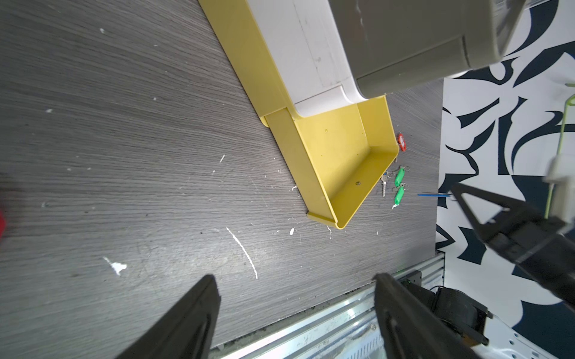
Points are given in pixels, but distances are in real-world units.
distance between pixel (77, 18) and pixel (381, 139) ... 41 centimeters
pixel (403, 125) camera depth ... 50 centimeters
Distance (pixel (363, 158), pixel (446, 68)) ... 29 centimeters
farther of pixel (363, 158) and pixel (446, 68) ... pixel (363, 158)
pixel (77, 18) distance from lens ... 16 centimeters
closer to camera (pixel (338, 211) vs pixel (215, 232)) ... pixel (215, 232)
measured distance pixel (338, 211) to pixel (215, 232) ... 18 centimeters
